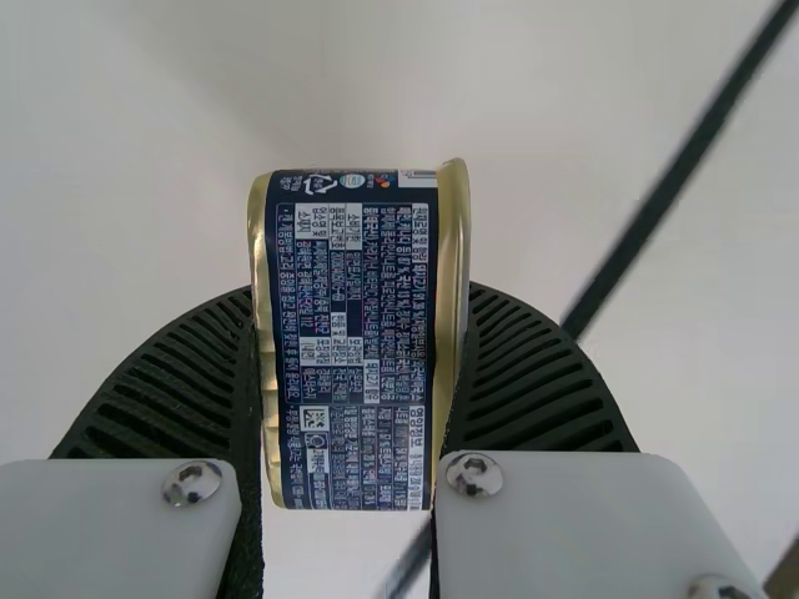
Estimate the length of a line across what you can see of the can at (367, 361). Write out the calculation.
Real span ≈ 8.1 cm
Edge pixels: (355, 169), (377, 510)
Span in the image = √((377 - 355)² + (510 - 169)²) = 342 px
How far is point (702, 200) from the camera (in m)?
0.304
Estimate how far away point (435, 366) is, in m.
0.108
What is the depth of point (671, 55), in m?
0.276
